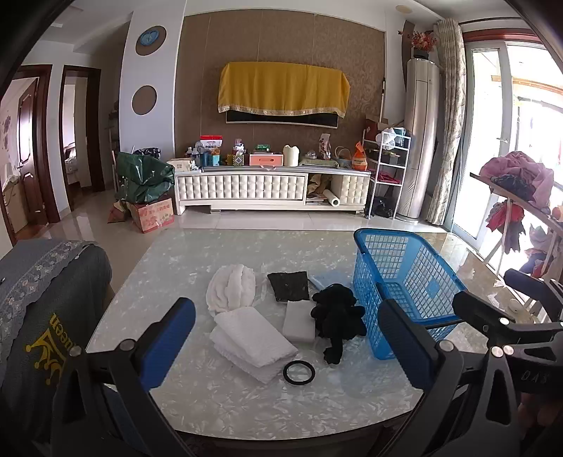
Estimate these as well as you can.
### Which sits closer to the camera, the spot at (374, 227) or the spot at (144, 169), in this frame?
spot at (144, 169)

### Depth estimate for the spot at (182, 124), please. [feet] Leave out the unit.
5

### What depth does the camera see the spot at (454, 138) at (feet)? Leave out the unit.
4

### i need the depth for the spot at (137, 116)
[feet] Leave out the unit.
5

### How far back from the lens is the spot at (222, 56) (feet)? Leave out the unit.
4

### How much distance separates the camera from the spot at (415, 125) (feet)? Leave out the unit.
5

